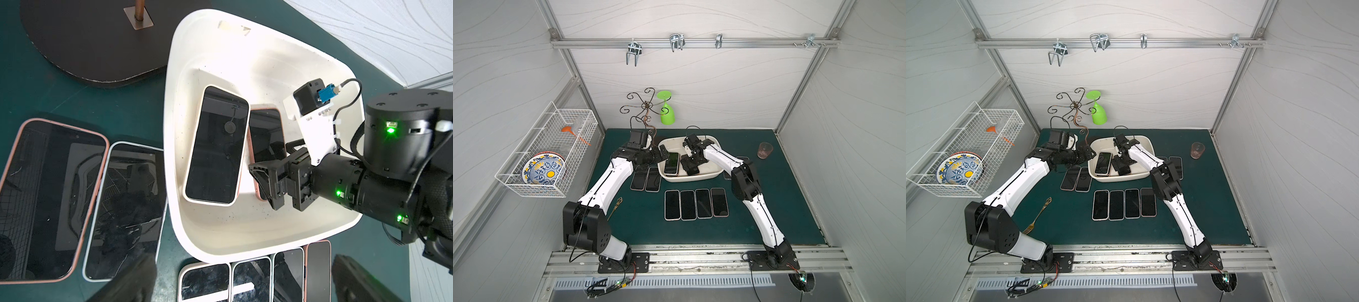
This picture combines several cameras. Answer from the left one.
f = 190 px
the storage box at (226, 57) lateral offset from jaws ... 2.7 cm to the left
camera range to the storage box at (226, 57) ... 28.2 cm
